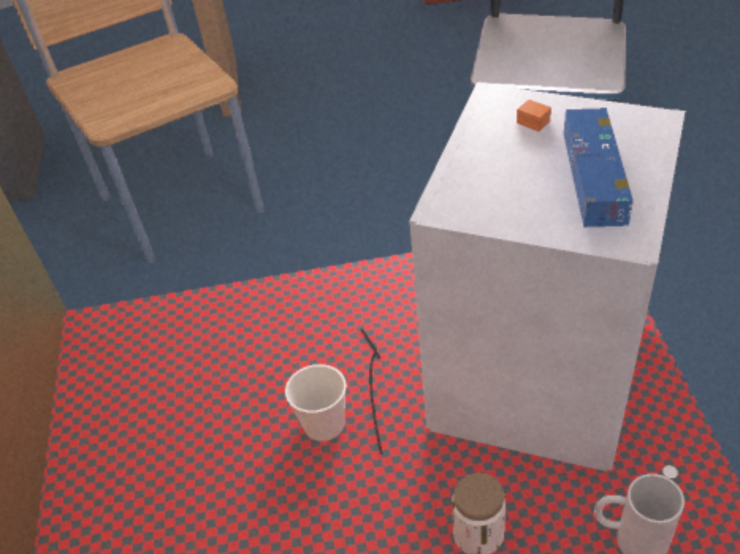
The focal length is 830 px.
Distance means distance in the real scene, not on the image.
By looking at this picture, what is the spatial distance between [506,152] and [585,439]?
41.4cm

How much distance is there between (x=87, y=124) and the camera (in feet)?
7.792

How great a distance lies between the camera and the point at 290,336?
1.408 m

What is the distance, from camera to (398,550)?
1107 millimetres

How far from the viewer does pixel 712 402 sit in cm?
205.2

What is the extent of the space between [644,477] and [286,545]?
492 mm

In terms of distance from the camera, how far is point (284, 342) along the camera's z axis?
139.9cm

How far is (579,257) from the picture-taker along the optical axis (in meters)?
0.897

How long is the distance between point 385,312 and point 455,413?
0.959 ft

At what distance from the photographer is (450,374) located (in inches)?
44.29

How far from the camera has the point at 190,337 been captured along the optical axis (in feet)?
4.684

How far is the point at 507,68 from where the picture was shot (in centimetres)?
240.9

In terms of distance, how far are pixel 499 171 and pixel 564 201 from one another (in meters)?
0.095

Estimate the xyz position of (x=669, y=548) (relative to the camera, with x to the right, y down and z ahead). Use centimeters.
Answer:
(40.3, 36.7, 106.3)

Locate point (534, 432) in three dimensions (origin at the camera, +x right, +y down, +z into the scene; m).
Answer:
(0.235, 0.223, 1.153)

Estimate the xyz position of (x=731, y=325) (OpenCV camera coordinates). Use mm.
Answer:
(1015, 134, 2231)

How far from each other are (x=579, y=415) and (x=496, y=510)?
180 mm
